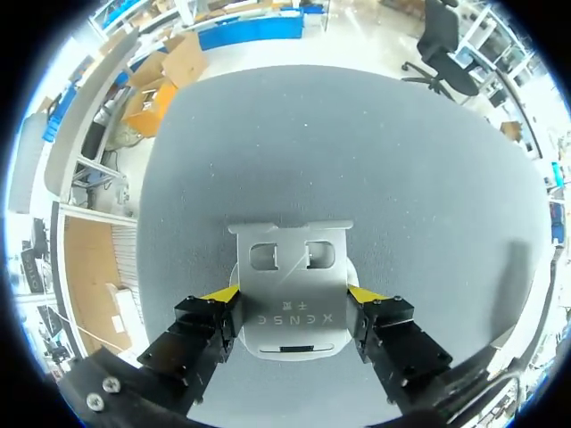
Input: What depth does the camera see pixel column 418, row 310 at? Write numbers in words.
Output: Fifteen centimetres
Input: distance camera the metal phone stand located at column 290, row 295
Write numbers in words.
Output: Ten centimetres
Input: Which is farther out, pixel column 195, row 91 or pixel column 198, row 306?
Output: Pixel column 195, row 91
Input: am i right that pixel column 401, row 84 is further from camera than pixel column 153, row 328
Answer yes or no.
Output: Yes
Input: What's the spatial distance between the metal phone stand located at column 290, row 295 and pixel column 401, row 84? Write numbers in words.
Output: Twenty-nine centimetres
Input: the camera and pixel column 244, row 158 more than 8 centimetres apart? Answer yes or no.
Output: Yes
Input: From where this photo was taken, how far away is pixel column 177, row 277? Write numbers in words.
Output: Fifteen centimetres
